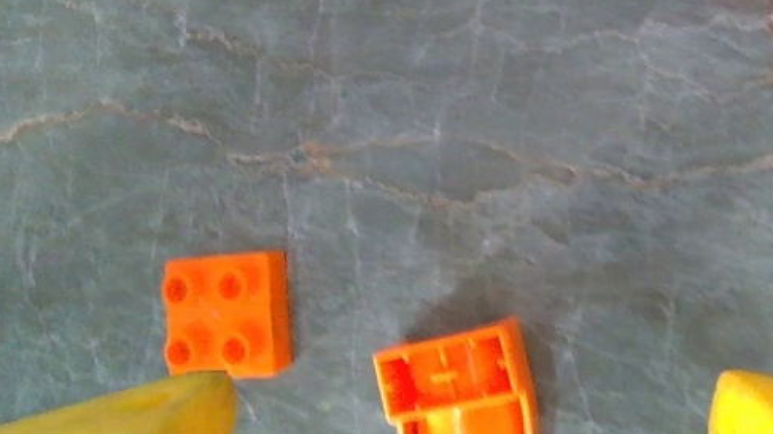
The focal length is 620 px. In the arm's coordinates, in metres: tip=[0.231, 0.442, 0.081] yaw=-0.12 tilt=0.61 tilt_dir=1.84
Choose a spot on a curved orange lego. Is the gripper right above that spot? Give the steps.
Curved orange lego: at (457, 395)
Going straight down, the gripper lands at: (535, 340)
Offset right in the picture ≈ -0.016 m
Offset up in the picture ≈ -0.011 m
Picture right, in the arm's axes = (cos(yaw), sin(yaw)) = (cos(-0.12), sin(-0.12)) = (0.993, -0.120)
Picture up, in the arm's axes = (-sin(yaw), cos(yaw)) = (0.120, 0.993)
Move = offset right × picture right + offset up × picture up = -0.016 × (0.993, -0.120) + (-0.011) × (0.120, 0.993) = (-0.017, -0.009) m
Goal = tip + move = (0.231, 0.442) + (-0.017, -0.009) = (0.214, 0.433) m
Distance to move = √((-0.017)² + (-0.009)²) = 0.019 m
Lined up (within 0.02 m)? 0.019 < 0.02, so yes
